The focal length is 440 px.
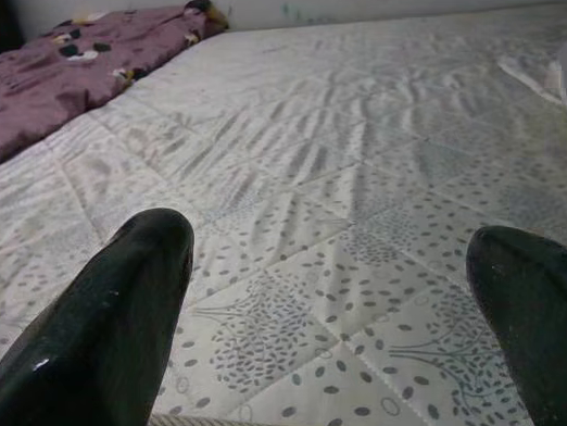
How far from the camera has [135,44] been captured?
124.0cm

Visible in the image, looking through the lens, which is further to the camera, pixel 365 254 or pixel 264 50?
pixel 264 50

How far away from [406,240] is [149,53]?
992 millimetres

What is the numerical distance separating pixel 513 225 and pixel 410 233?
8.9 centimetres

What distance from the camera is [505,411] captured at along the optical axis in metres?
0.233

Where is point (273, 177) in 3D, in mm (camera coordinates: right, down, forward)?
(-12, -40, 506)

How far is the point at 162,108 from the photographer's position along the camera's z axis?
0.793m

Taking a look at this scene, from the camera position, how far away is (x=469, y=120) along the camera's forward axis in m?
0.585

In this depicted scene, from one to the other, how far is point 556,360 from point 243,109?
0.696 meters

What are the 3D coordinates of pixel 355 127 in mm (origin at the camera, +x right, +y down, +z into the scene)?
(100, -118, 607)

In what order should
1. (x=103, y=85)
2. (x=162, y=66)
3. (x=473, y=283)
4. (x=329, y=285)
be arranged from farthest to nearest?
1. (x=162, y=66)
2. (x=103, y=85)
3. (x=329, y=285)
4. (x=473, y=283)

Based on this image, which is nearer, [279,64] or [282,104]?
[282,104]

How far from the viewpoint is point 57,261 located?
1.372 feet

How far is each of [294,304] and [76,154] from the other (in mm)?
477

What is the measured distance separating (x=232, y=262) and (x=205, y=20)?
1154mm

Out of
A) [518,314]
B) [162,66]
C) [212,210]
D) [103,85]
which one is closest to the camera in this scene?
[518,314]

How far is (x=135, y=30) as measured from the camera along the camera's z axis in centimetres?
133.0

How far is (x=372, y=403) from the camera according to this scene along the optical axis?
0.248 m

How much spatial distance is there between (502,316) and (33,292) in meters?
0.393

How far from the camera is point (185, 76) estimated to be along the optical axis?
976 millimetres

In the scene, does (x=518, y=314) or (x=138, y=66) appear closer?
(x=518, y=314)

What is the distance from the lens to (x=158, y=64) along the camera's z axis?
3.593 ft

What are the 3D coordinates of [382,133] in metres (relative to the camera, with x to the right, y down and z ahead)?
(0.131, -0.105, 0.577)
